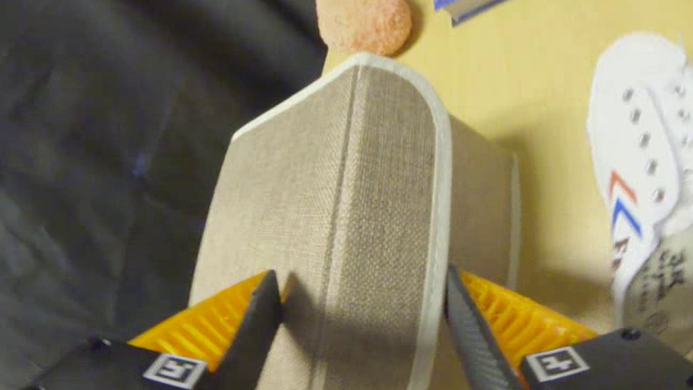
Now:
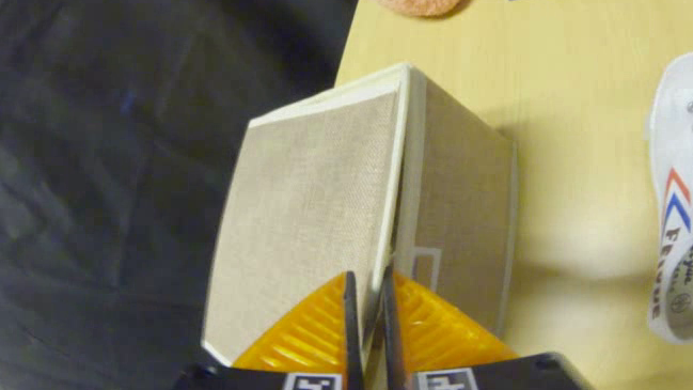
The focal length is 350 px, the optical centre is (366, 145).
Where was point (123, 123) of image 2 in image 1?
[113, 175]
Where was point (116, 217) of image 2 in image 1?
[111, 262]
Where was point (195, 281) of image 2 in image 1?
hidden
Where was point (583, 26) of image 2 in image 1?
[521, 39]
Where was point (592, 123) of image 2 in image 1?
[536, 139]
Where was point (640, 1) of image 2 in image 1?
[576, 1]
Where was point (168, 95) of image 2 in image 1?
[153, 150]
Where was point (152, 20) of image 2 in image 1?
[135, 80]
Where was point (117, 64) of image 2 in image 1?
[106, 121]
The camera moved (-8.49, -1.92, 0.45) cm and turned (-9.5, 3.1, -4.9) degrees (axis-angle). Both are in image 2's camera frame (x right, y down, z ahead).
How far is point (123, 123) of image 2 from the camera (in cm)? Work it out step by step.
Match in image 1: (113, 175)
Lens distortion: too large to triangulate
Depth ≈ 52.5 cm
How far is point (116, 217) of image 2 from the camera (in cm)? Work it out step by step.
Match in image 1: (111, 262)
Lens distortion: too large to triangulate
Depth ≈ 52.0 cm
